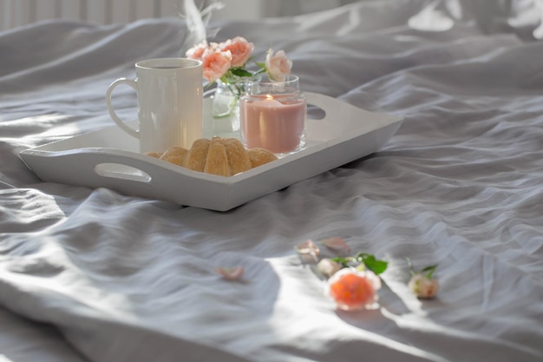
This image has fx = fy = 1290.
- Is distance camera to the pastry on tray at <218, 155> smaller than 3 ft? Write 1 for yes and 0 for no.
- 0
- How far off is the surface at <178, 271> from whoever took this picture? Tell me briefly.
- About 4.0 ft.
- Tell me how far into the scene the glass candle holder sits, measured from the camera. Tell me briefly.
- Approximately 5.1 ft.
